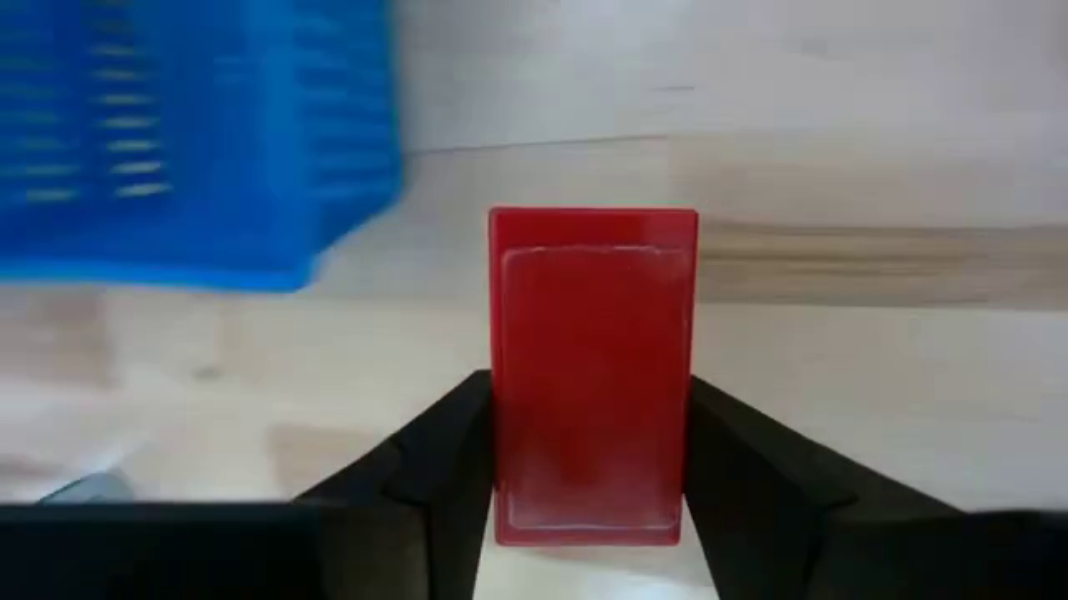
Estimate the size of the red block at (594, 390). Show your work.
True size ~ 5.7 cm
Opposite edges: (594, 210), (594, 544)
Size in the image = 544 - 210 = 334 px
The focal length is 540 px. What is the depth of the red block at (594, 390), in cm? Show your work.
Distance from the camera = focal length * true size / size in the image = 540 * 5.7 / 334 = 9.2 cm
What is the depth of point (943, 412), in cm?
13.3
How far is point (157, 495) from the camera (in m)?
0.242
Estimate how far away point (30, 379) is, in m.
0.254
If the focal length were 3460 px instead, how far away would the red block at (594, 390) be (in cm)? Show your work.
Distance from the camera = focal length * true size / size in the image = 3460 * 5.7 / 334 = 59.0 cm
